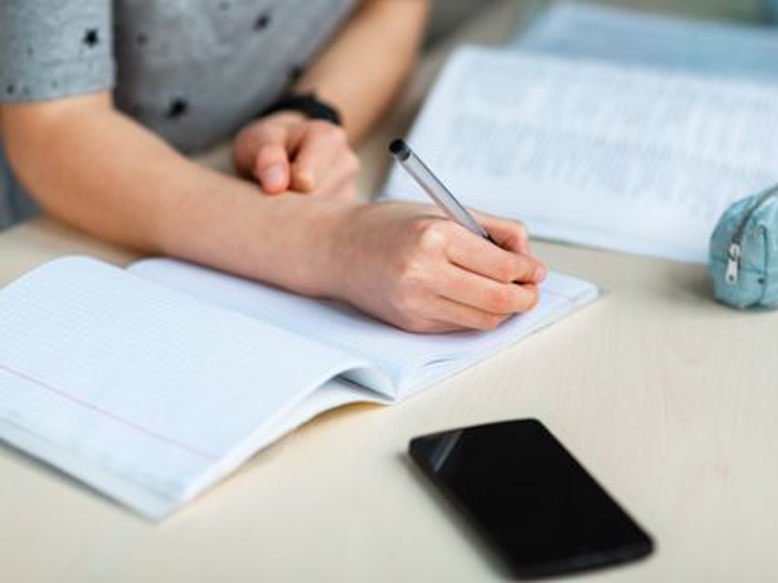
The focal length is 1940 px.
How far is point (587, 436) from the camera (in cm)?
116.0
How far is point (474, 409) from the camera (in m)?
1.189
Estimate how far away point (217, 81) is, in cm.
160.3
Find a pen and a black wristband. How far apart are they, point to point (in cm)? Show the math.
Pen: at (434, 188), depth ≈ 124.1 cm
Black wristband: at (305, 108), depth ≈ 152.9 cm
Gap in the image plane ≈ 13.1 cm
Depth gap = 152.9 - 124.1 = 28.8 cm
Distance = sqrt(gap in the image plane^2 + depth gap^2) = sqrt(13.1^2 + 28.8^2) = 31.6 cm
